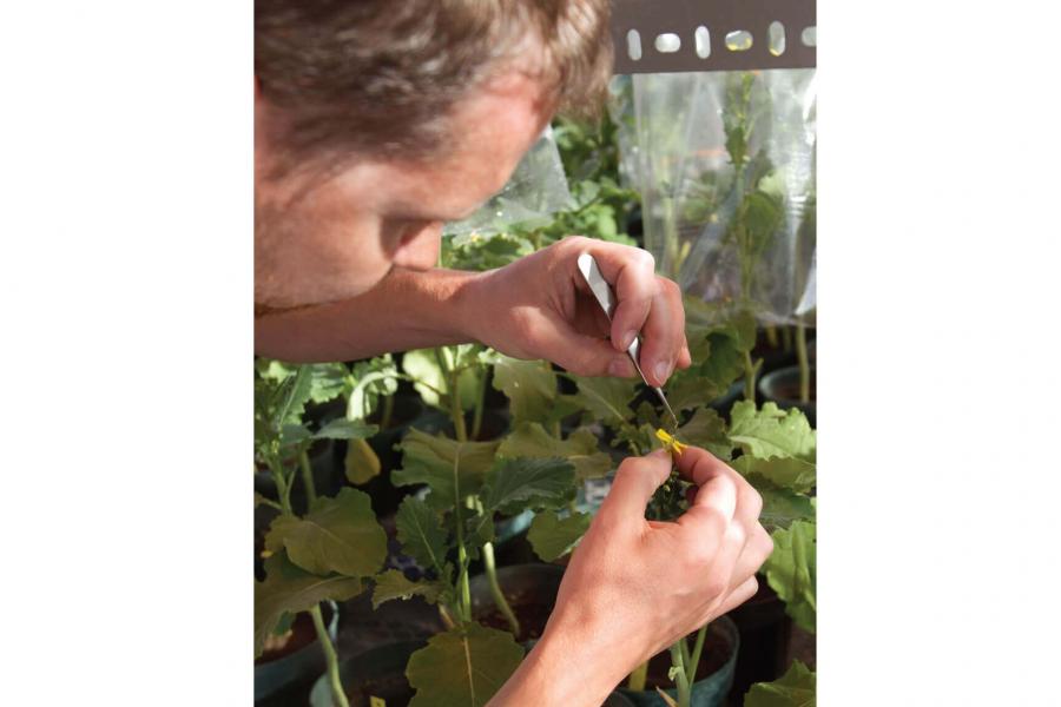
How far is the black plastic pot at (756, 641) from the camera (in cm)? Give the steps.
Edge pixels: (760, 575), (727, 706)
True size ≈ 16.0 cm
Apparent size = √((760 - 727)² + (706 - 575)²) = 135 px
Focal length ≈ 1090 px
Distance from the camera = focal length × true size / apparent size = 1090 × 16.0 / 135 = 129.2 cm
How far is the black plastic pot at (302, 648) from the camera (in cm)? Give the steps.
Edge pixels: (324, 602), (284, 706)
True size ≈ 14.0 cm
Apparent size = √((324 - 284)² + (706 - 602)²) = 111 px
Distance from the camera = focal length × true size / apparent size = 1090 × 14.0 / 111 = 137.5 cm
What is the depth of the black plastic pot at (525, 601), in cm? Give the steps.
Edge pixels: (470, 581), (561, 581)
True size ≈ 10.7 cm
Apparent size = 561 - 470 = 91 px
Distance from the camera = focal length × true size / apparent size = 1090 × 10.7 / 91 = 128.2 cm
